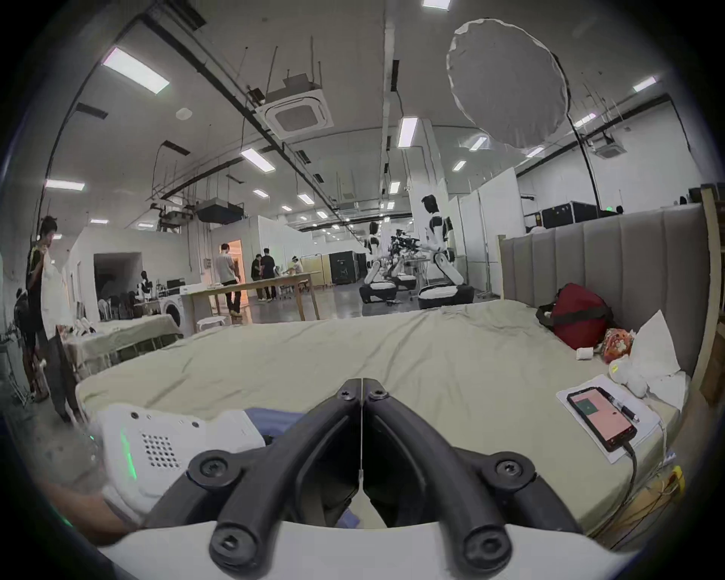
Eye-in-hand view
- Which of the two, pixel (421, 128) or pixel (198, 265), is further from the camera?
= pixel (198, 265)
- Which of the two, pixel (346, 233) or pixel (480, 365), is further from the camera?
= pixel (346, 233)
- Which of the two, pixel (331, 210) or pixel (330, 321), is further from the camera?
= pixel (331, 210)
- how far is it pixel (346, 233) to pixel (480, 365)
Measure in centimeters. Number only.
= 809
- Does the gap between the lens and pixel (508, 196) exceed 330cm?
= no
